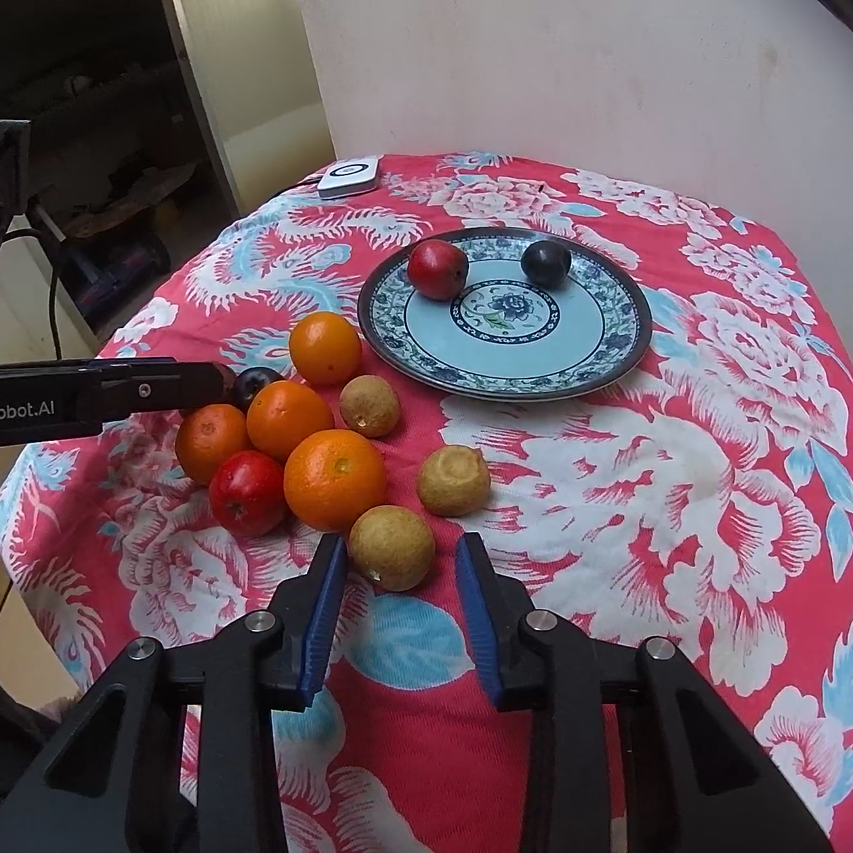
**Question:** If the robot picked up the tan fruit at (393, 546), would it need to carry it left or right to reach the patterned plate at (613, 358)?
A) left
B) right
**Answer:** B)

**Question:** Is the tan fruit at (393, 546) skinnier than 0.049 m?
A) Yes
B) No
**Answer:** A)

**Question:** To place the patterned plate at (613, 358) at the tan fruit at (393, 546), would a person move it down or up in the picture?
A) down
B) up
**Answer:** A)

